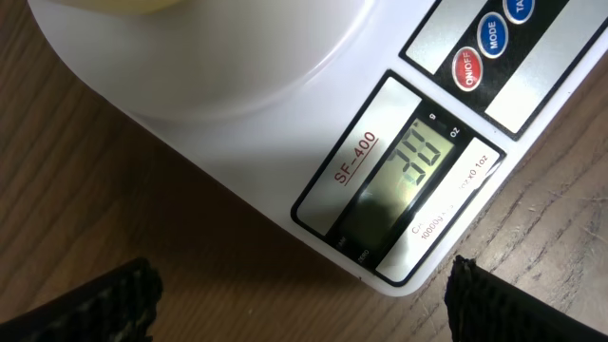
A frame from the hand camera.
lateral offset of the scale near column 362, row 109 from the gripper fingers? Give it in mm.
Right: 22 millimetres.

How far forward along the tool axis does the scale sit relative to the gripper's fingertips? Give it in mm.
About 44 millimetres.

